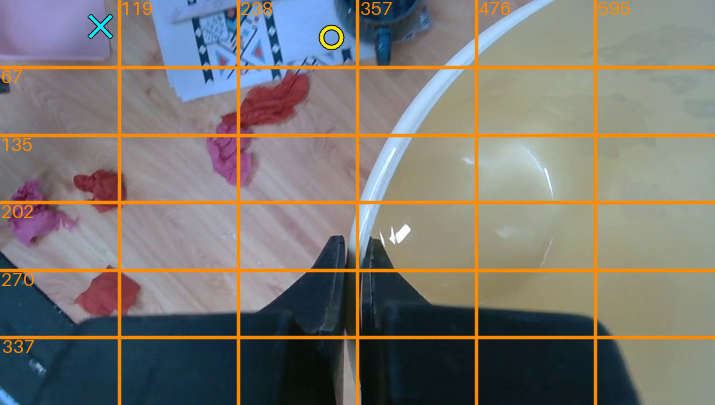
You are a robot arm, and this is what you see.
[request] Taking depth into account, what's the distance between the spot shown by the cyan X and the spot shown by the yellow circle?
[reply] 0.250 meters or so.
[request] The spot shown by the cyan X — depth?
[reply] It's roughly 0.386 meters from the lens.
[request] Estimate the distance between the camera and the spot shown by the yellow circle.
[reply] 0.380 meters from the camera.
